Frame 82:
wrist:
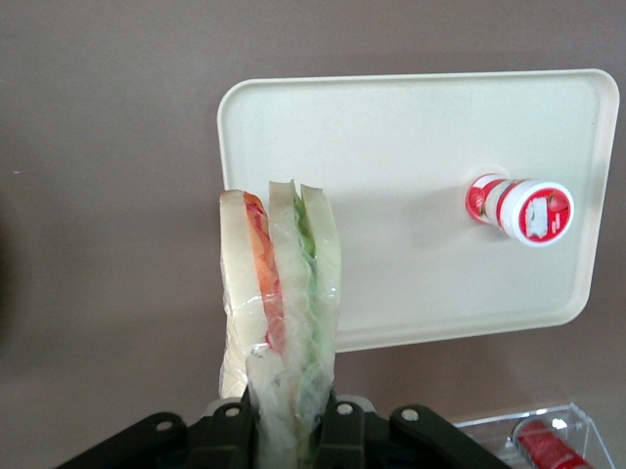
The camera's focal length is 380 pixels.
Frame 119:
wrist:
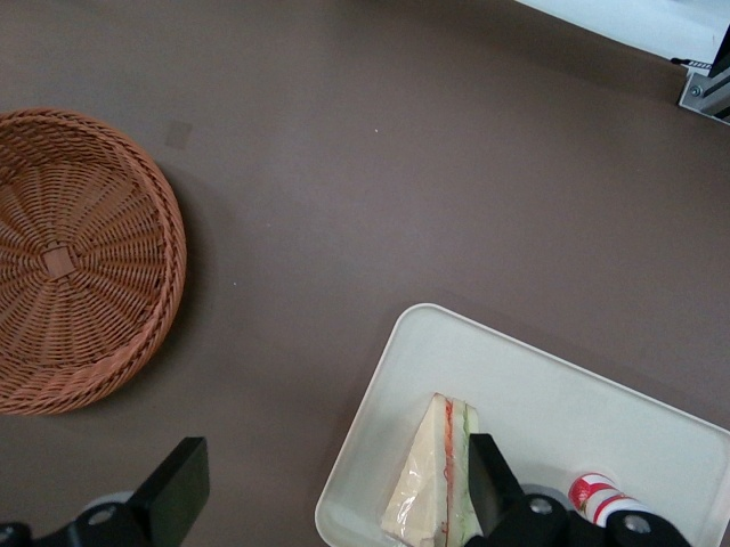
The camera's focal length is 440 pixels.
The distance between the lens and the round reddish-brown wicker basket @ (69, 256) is 457 mm.
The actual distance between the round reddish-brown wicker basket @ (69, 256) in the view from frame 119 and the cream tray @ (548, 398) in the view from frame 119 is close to 515 mm.
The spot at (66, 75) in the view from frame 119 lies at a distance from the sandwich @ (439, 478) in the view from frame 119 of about 578 mm.
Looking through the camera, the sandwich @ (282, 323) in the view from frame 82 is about 124 mm away.
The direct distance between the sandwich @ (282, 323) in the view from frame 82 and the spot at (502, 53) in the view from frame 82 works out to 334 mm.
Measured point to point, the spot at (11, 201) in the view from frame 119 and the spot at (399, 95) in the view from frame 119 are 422 mm apart.
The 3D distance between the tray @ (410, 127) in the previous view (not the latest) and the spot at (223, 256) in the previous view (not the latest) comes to 252 mm.
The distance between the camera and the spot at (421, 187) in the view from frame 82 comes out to 355 mm.
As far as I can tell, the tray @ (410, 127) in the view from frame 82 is 339 mm from the camera.
